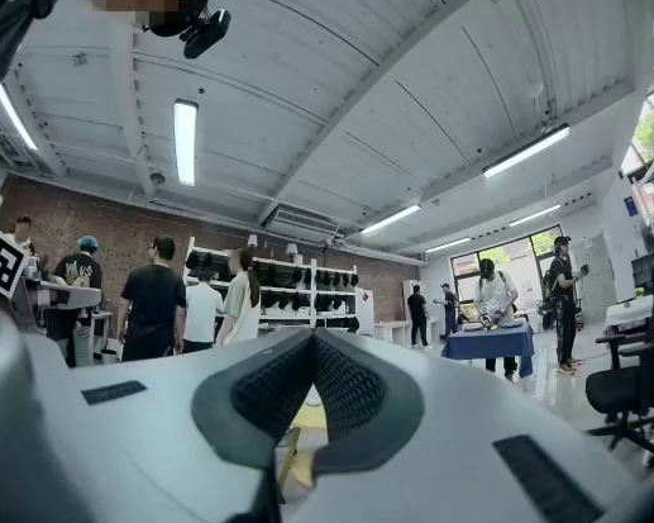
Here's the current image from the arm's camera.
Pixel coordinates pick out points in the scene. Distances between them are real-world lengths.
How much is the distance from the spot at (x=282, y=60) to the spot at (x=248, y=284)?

1.88 m.

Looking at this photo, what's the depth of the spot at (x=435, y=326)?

5.44 m.

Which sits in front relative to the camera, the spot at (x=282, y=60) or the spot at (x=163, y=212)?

The spot at (x=282, y=60).

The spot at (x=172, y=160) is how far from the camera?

1.98 m.

